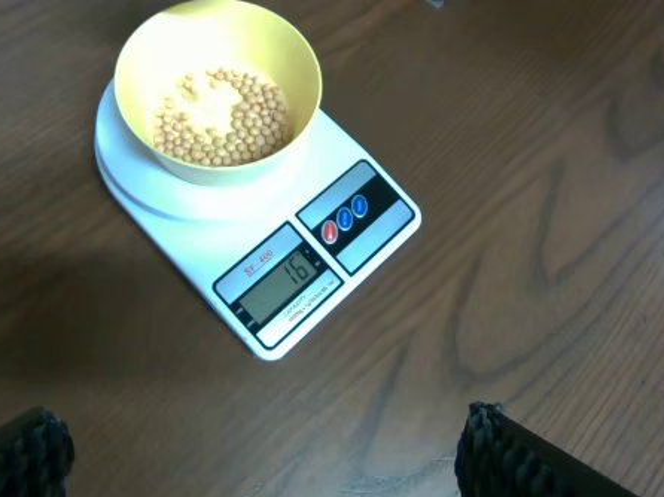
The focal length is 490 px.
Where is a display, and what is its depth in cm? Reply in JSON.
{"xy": [283, 283], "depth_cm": 31.2}
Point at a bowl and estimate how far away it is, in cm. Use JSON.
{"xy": [210, 34], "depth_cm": 31.3}
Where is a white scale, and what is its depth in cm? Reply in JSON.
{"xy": [276, 243], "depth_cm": 31.7}
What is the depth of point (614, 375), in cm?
33.1
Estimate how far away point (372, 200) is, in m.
0.336
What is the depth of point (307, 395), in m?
0.309
